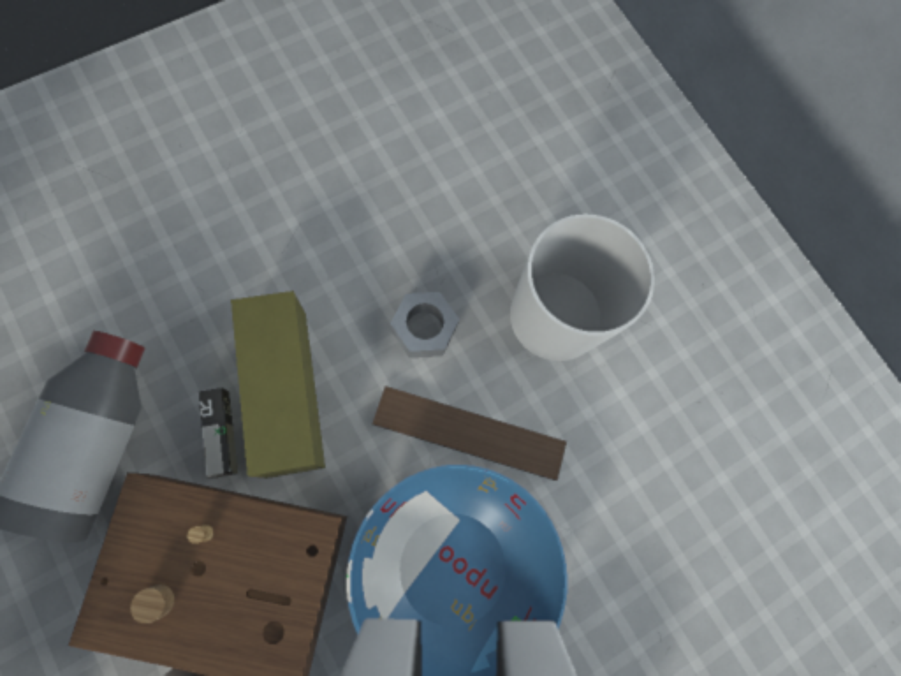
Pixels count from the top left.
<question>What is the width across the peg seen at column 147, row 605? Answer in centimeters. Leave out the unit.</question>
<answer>1.7</answer>
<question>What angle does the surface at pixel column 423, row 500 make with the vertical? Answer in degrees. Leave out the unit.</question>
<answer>51</answer>
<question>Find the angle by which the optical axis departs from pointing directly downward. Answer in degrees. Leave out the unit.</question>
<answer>15</answer>
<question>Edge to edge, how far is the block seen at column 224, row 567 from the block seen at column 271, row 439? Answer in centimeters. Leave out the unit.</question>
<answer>1.2</answer>
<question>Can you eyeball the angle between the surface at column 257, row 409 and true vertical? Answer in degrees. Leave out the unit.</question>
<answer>90</answer>
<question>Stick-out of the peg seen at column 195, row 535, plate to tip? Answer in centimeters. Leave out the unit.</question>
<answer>1.6</answer>
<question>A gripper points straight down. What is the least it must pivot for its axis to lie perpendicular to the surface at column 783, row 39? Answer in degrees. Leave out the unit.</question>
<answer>90</answer>
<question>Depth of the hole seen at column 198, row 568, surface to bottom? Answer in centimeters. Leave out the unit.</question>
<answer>0.3</answer>
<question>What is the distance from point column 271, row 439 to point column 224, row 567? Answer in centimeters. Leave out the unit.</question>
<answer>7.3</answer>
